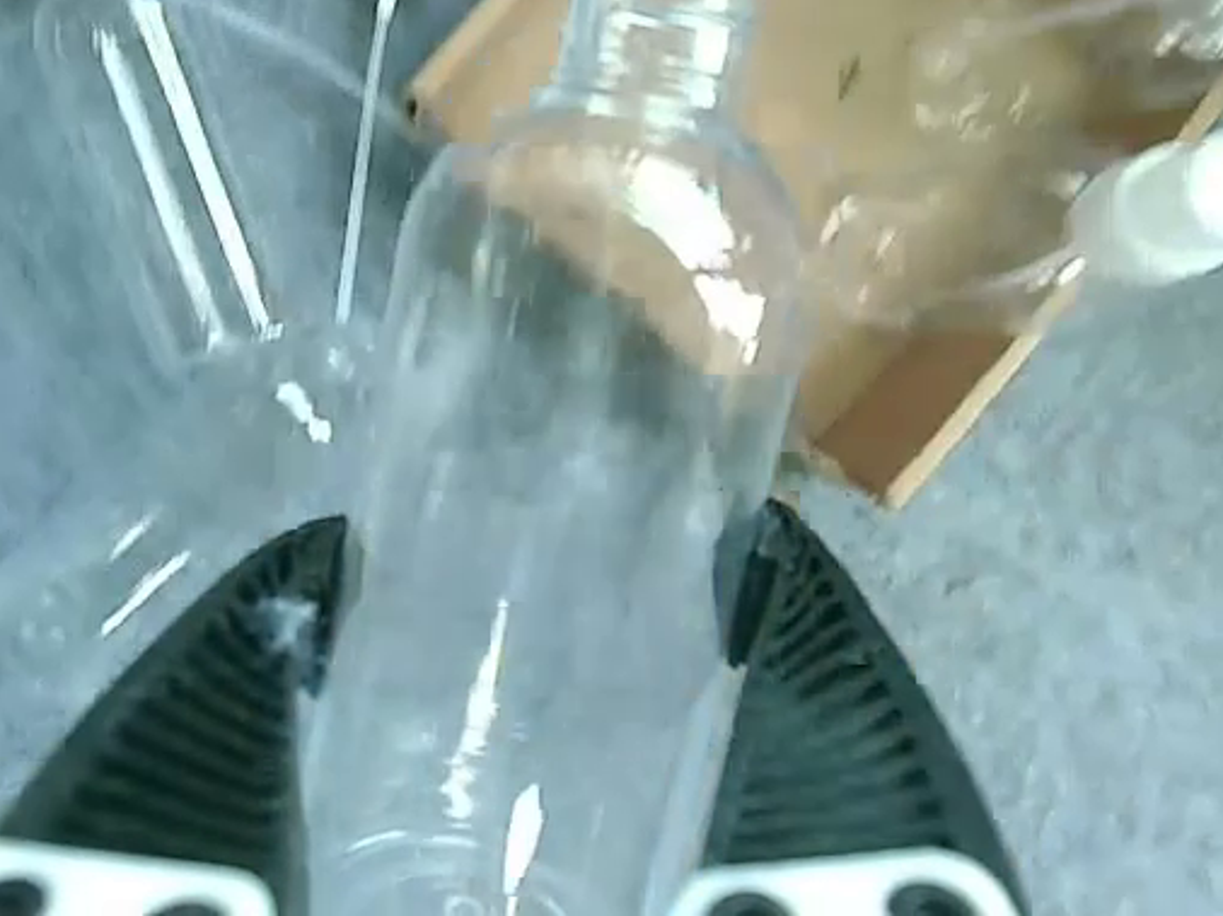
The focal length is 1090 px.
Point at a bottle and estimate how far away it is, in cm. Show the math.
Position in the image: (590, 346)
Endpoints: (377, 407), (770, 477)
Apparent size = √((770 − 377)² + (477 − 407)²) = 399 px
Real size ≈ 4.9 cm
Depth = focal length × real size ÷ apparent size = 1090 × 4.9 ÷ 399 = 13.4 cm
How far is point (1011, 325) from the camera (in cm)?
27.5
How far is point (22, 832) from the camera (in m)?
0.075
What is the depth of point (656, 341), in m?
0.126
